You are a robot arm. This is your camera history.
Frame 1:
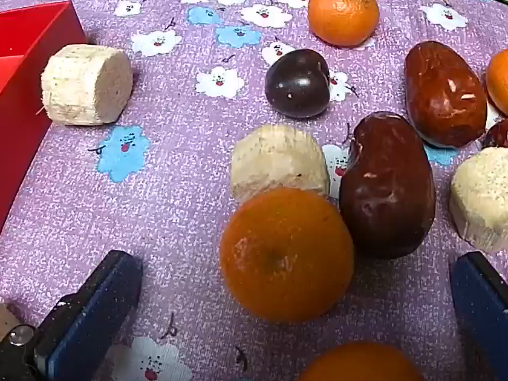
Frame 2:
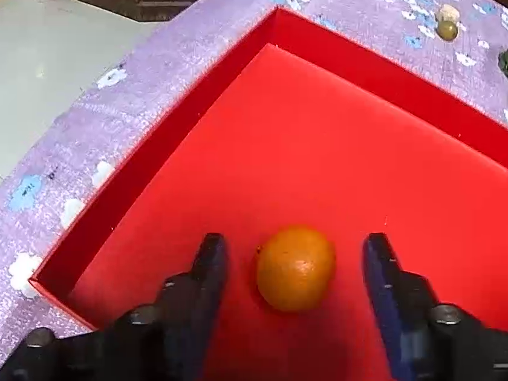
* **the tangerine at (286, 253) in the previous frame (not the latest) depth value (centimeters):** 8.5
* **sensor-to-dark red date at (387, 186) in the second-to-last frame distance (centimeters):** 9.9
